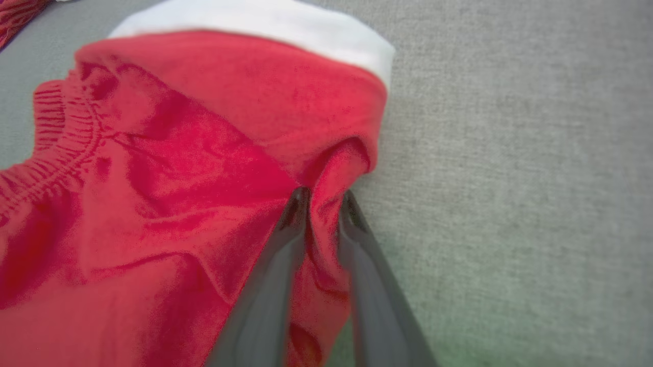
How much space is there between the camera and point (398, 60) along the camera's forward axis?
4.57 inches

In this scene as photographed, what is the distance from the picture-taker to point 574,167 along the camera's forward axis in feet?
0.28

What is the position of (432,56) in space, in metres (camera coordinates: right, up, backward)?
(0.049, 0.057, -0.113)

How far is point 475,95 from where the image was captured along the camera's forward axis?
0.10 metres

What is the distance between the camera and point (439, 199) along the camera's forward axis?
93 mm

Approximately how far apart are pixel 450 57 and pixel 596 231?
86mm

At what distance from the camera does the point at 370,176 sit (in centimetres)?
10.1

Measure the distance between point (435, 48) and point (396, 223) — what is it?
0.08 meters

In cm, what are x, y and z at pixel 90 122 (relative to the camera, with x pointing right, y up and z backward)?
(-11.3, 2.8, -11.6)

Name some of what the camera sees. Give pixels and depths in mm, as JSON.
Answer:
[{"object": "red cloth", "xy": [152, 203], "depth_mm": 111}]

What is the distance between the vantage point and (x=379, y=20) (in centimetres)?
12.7

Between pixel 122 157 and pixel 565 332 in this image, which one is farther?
pixel 122 157

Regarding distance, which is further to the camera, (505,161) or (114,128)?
(114,128)

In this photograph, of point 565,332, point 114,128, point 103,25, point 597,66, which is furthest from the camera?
point 103,25

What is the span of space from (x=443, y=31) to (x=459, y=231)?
0.307 feet

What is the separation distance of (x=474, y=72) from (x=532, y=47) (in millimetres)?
28

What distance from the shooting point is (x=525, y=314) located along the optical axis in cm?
7.8

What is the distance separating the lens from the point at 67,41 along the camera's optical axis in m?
0.20
